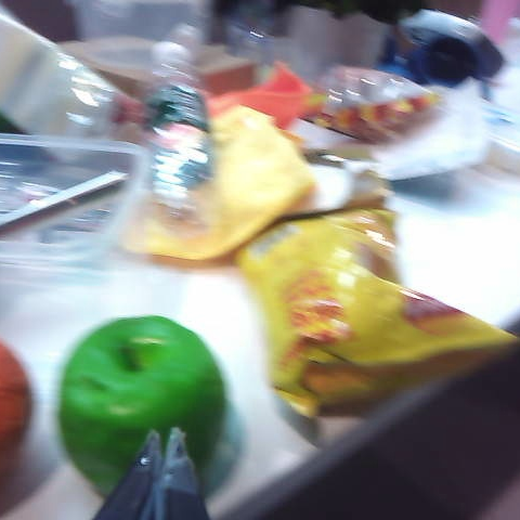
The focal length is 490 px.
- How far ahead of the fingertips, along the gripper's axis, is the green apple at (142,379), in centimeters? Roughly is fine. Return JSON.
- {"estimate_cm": 9}
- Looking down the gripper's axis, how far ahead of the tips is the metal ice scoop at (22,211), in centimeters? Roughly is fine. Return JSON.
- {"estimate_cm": 23}
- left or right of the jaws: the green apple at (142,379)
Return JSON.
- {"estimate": "left"}
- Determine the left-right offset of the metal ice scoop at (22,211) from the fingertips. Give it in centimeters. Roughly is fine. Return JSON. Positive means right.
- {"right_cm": -12}
